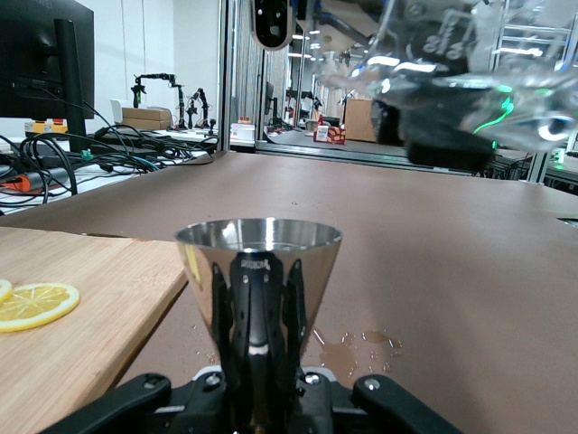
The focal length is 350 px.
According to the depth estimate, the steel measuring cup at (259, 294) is 0.09 metres from the camera.
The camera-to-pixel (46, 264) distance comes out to 0.30 metres.
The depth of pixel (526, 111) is 0.18 metres.
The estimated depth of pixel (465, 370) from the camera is 0.24 metres.
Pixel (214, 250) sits 0.09 metres from the camera.
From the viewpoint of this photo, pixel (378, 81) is 0.21 metres away.
